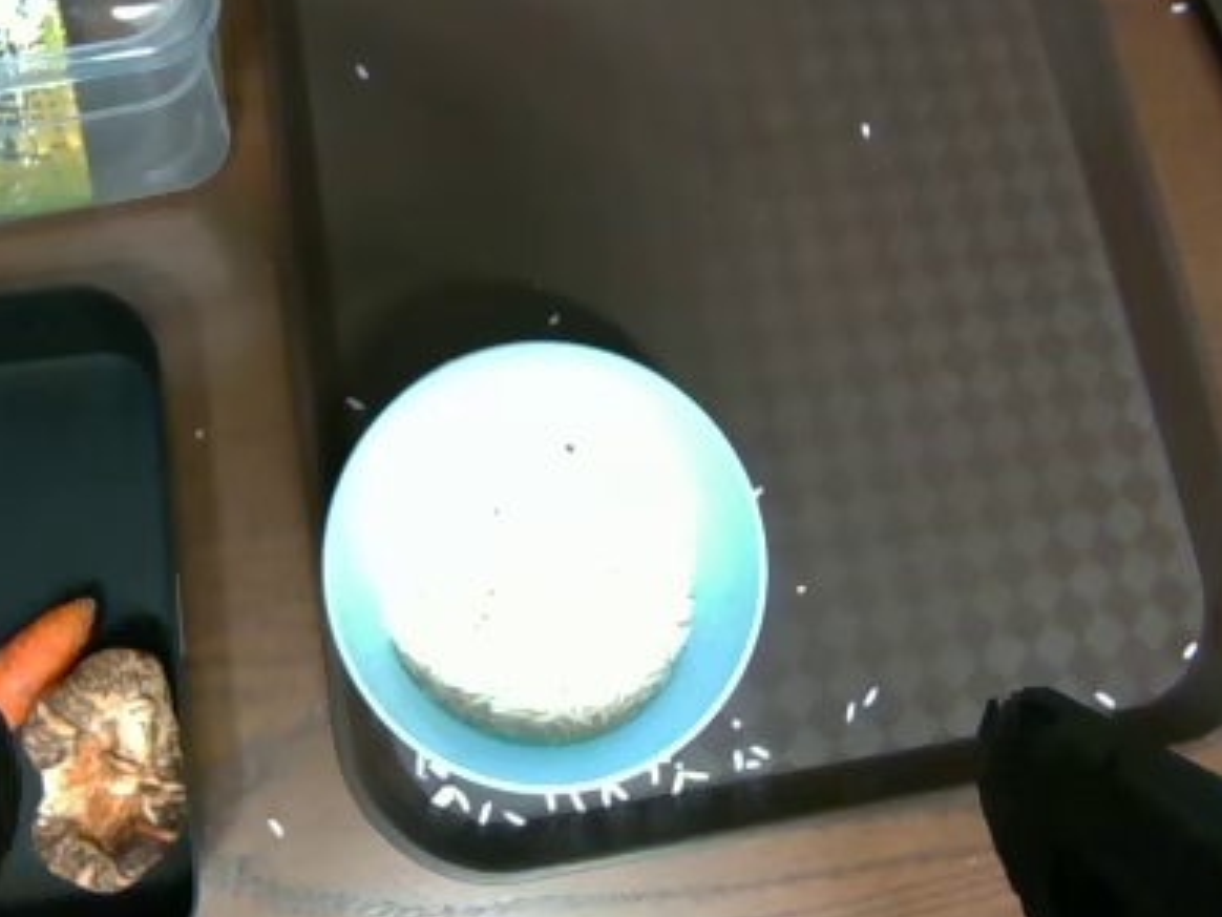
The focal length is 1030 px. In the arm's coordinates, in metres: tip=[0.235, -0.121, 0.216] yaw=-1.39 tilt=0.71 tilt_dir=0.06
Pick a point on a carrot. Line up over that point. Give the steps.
Carrot: pixel (36, 657)
Where the gripper would land: (418, 676)
Offset right in the image ≈ -0.106 m
Offset up in the image ≈ 0.004 m
Image right, in the arm's axes = (cos(yaw), sin(yaw)) = (cos(-1.39), sin(-1.39)) = (0.180, -0.984)
Image up, in the arm's axes = (-sin(yaw), cos(yaw)) = (0.984, 0.180)
Move = offset right * image right + offset up * image up = -0.106 * (0.180, -0.984) + 0.004 * (0.984, 0.180) = (-0.015, 0.105) m
New position = tip + move = (0.235, -0.121) + (-0.015, 0.105) = (0.220, -0.016) m
Length of the move = sqrt((-0.015)^2 + 0.105^2) = 0.106 m
Lined up to begin with (within 0.02 m)? 0.106 >= 0.02, so no
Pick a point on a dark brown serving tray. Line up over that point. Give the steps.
Dark brown serving tray: pixel (707, 127)
Where the gripper would land: (418, 676)
Offset right in the image ≈ 0.094 m
Offset up in the image ≈ 0.185 m
Image right, in the arm's axes = (cos(yaw), sin(yaw)) = (cos(-1.39), sin(-1.39)) = (0.180, -0.984)
Image up, in the arm's axes = (-sin(yaw), cos(yaw)) = (0.984, 0.180)
Move = offset right * image right + offset up * image up = 0.094 * (0.180, -0.984) + 0.185 * (0.984, 0.180) = (0.199, -0.059) m
New position = tip + move = (0.235, -0.121) + (0.199, -0.059) = (0.434, -0.180) m
Length of the move = sqrt(0.199^2 + (-0.059)^2) = 0.208 m
Lined up to begin with (within 0.02 m)? 0.208 >= 0.02, so no
